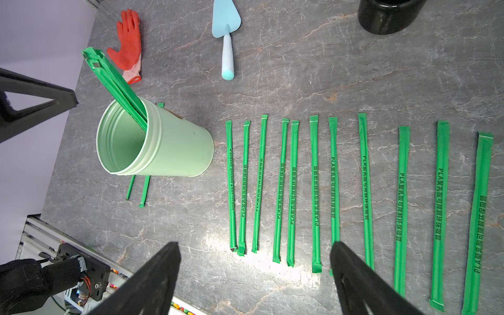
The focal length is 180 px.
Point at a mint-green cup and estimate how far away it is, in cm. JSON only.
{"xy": [172, 150], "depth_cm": 27.8}
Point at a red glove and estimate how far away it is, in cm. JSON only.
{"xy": [126, 58], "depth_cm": 50.1}
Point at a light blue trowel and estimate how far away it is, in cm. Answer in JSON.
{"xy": [226, 21], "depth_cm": 39.9}
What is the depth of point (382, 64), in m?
0.291
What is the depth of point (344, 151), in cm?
29.1
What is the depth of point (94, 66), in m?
0.196
